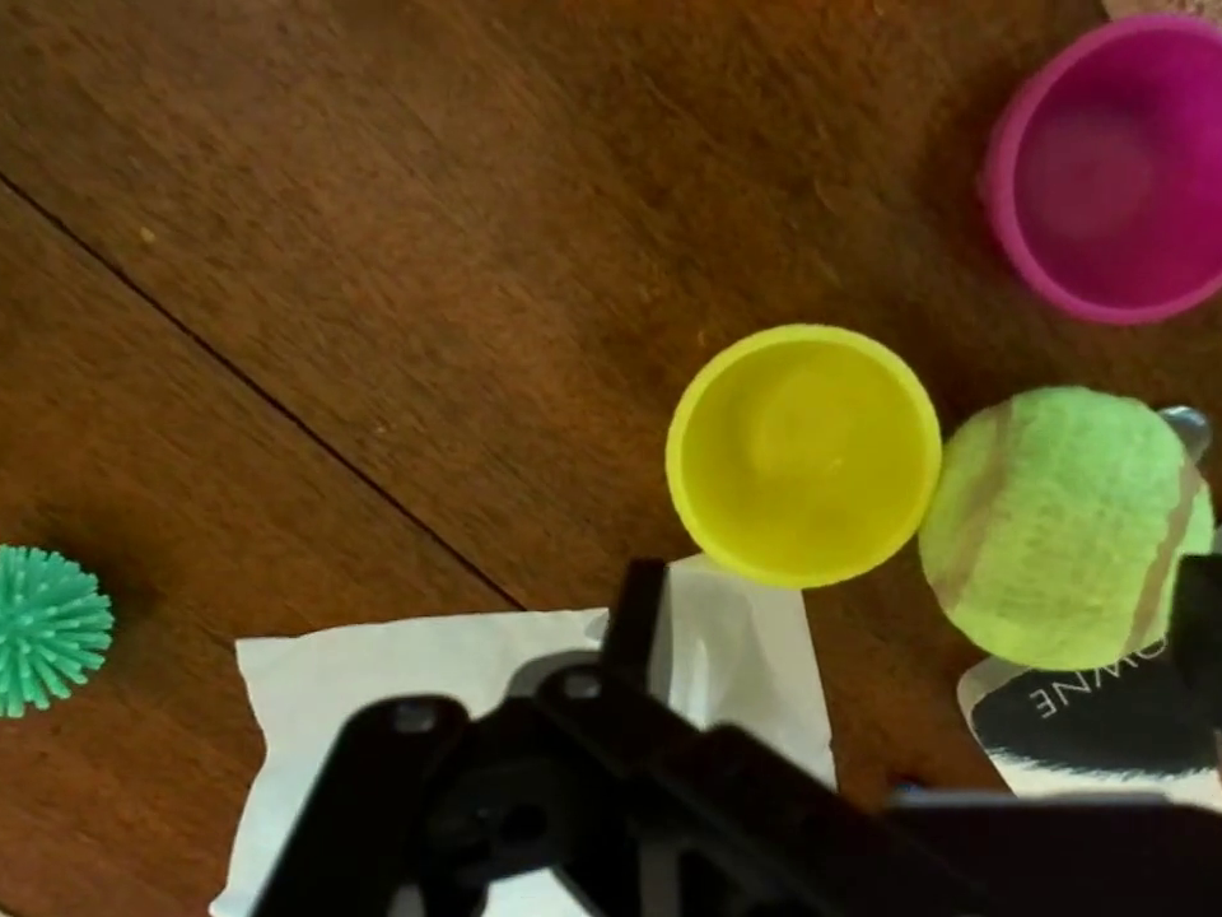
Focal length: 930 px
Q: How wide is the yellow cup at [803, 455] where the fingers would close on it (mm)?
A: Best guess: 59 mm.
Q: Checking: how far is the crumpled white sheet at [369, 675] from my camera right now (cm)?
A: 24.7 cm, roughly.
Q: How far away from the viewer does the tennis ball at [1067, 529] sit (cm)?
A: About 18.5 cm.
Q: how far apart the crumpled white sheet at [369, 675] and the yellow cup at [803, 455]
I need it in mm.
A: Best guess: 129 mm.
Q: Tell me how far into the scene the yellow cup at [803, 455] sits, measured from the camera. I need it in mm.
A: It's roughly 232 mm from the lens.
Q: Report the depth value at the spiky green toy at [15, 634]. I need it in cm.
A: Approximately 21.0 cm.
